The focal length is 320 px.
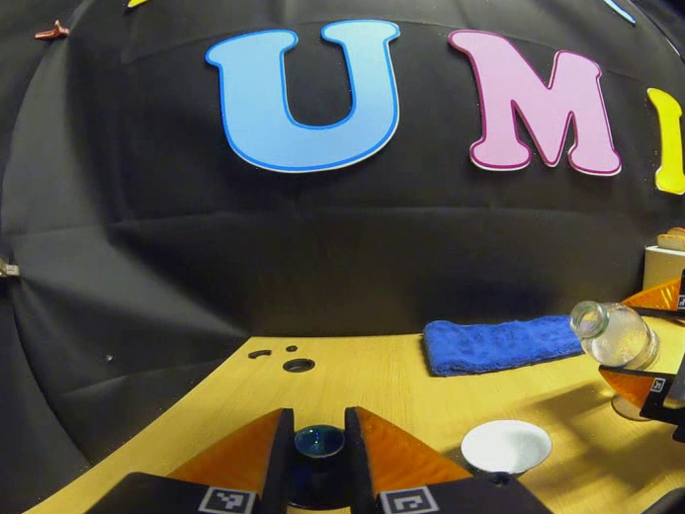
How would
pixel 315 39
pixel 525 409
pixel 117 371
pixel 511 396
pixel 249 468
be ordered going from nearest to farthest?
pixel 249 468
pixel 525 409
pixel 511 396
pixel 315 39
pixel 117 371

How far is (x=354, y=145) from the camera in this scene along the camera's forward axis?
46.8 cm

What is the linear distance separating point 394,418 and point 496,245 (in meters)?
0.367

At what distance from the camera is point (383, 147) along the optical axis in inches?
18.73

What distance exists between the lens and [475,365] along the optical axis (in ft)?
1.453

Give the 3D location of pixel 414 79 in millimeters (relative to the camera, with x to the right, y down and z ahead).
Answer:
(124, -329, 440)

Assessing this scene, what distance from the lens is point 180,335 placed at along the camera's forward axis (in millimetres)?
627

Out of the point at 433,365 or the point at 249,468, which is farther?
the point at 433,365

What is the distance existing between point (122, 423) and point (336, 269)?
627mm

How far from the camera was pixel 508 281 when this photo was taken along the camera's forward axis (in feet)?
1.792

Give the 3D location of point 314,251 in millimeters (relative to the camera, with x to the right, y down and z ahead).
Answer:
(-48, -11, 554)

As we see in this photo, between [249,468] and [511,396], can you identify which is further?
[511,396]

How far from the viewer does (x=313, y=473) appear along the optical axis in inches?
3.90

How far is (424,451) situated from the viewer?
0.095m

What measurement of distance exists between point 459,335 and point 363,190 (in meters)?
0.344

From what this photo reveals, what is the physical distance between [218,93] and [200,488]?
57.7 cm

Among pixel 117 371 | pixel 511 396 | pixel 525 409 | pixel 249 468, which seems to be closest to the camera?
pixel 249 468

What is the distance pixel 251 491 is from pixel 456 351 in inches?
19.40

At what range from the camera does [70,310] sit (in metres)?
0.452

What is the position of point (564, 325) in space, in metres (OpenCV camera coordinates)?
(0.428, 0.143, 0.488)

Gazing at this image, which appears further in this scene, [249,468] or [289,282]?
[289,282]

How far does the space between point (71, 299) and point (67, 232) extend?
151mm

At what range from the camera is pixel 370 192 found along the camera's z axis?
50.1cm
